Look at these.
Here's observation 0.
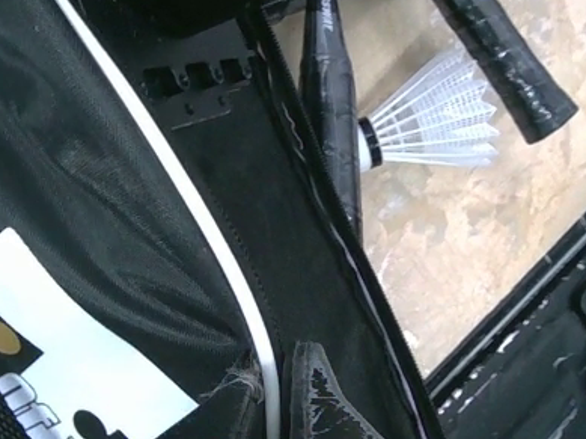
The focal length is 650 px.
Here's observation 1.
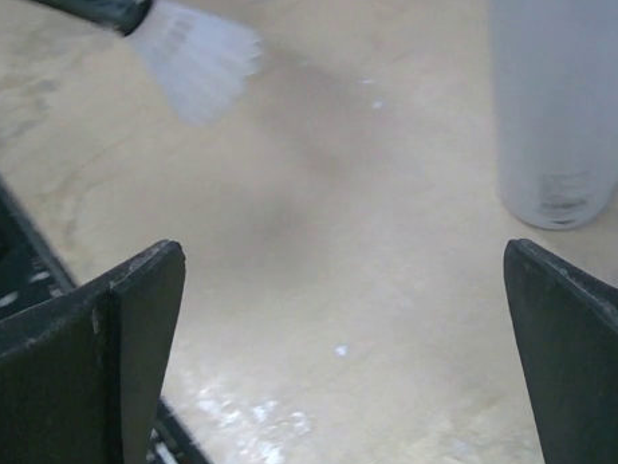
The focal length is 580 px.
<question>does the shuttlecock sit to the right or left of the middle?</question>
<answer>Left.</answer>
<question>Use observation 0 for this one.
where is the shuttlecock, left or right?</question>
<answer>Right.</answer>
